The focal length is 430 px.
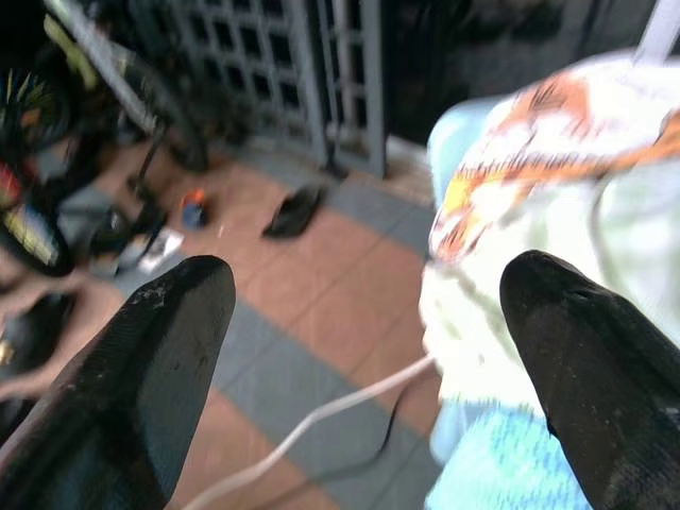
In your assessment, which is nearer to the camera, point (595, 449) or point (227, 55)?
point (595, 449)

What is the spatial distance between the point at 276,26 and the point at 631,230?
1.176 m

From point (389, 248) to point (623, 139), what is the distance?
856mm

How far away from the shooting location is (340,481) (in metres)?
0.816

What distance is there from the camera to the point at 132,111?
1365 mm

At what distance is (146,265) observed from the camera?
119.4 cm

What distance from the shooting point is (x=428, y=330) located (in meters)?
0.287

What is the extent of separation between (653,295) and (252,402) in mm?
851

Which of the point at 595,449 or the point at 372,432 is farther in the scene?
the point at 372,432

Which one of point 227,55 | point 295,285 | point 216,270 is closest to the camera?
point 216,270

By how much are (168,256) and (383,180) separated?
654 mm

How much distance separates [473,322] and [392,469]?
66.9 centimetres

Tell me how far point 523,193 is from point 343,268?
0.832 metres

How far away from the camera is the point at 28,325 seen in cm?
103.0

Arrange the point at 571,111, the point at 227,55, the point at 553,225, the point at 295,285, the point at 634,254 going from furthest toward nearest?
1. the point at 227,55
2. the point at 295,285
3. the point at 571,111
4. the point at 553,225
5. the point at 634,254

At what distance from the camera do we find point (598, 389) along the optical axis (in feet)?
0.222

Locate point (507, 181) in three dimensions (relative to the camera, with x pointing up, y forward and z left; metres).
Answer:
(0.051, 0.306, -0.116)

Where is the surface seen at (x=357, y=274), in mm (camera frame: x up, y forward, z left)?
(-55, 1088, -31)

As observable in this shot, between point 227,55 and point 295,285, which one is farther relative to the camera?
point 227,55

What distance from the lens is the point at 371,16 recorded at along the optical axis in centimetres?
97.8

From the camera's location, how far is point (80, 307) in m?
1.125

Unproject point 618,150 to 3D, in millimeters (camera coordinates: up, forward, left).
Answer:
(66, 273, -175)

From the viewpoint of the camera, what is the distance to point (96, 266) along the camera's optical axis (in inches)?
46.48
